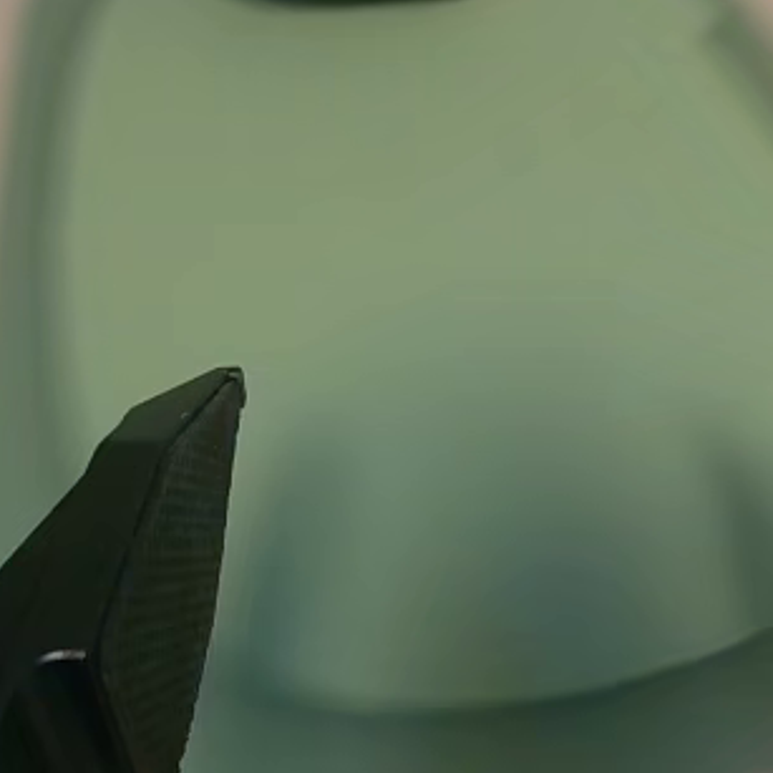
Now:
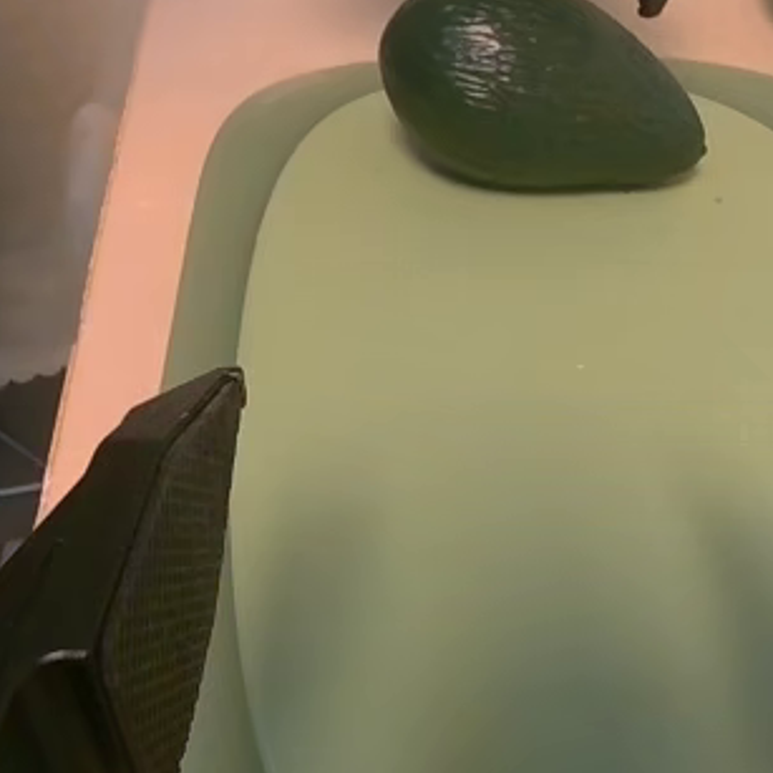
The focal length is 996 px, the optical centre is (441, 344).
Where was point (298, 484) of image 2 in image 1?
[104, 307]
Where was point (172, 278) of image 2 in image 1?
out of view
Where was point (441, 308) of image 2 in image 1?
[240, 134]
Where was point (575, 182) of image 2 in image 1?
[369, 2]
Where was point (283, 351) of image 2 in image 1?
[87, 191]
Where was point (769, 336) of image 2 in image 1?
[551, 124]
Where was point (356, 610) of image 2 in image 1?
hidden
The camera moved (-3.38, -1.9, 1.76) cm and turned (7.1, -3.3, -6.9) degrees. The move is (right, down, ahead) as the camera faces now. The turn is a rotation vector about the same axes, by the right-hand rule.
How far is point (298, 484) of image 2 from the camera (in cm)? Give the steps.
In image 1: (104, 307)
Lens distortion: small
With the camera's turn undone = (104, 307) rotated by (-7.1, 3.3, 6.9) degrees = (166, 394)
Parallax in x = 166 - 298 = -132 px
Pixels from centre = 166 - 441 = -275 px
Depth = (focal length · move right - pixels from centre · move ahead) / parallax = (996 · (-3.38) - (-275) · 1.76) / (-132) = (-3366.48 - (-484)) / (-132) = -2882.48 / (-132) = 21.8 cm
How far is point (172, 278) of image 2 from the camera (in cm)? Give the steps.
In image 1: out of view, so can't triangulate
Depth ≈ 27.2 cm
